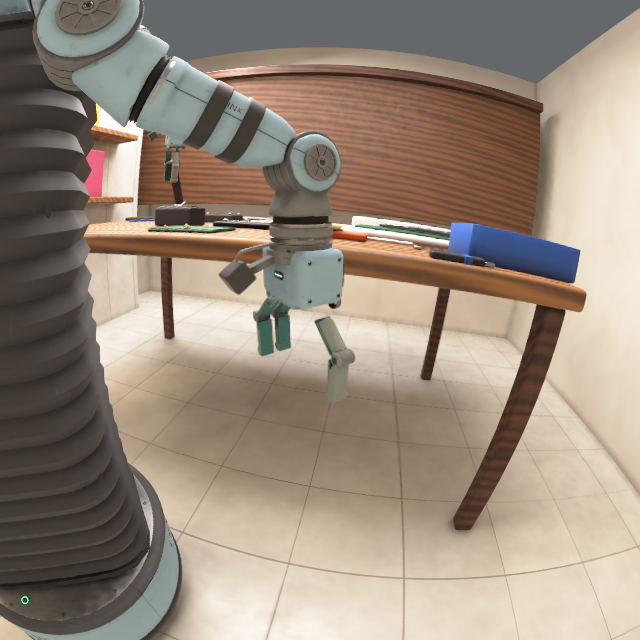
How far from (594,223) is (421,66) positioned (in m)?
1.78

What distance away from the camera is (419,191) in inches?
77.92

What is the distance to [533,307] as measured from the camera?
6.838 ft

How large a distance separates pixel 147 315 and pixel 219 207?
1.09 m

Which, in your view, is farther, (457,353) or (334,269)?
(457,353)

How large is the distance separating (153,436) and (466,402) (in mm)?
1444

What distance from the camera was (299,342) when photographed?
207.5 cm

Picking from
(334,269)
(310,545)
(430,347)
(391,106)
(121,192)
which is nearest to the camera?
(334,269)

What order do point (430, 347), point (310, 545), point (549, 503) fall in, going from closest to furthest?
point (310, 545) → point (549, 503) → point (430, 347)

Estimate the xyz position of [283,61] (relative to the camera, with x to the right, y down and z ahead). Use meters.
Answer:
(-0.306, -2.165, 2.098)

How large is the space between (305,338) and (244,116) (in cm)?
194.9

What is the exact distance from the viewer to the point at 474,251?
589 millimetres

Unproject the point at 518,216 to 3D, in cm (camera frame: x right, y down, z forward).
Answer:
(139.4, -72.7, 190.0)

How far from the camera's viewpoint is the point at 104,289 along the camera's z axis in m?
1.97

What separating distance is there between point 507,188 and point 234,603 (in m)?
2.54

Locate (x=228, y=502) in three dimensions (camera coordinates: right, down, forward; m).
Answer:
(-0.273, 0.545, 0.835)

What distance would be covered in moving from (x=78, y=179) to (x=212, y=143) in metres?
0.24

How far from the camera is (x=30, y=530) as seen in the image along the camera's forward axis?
0.25 meters

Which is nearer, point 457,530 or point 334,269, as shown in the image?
point 334,269

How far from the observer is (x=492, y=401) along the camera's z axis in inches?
59.58

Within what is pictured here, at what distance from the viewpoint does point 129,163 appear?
1.94m

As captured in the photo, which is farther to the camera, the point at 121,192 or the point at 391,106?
the point at 121,192

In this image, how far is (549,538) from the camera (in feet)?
2.22
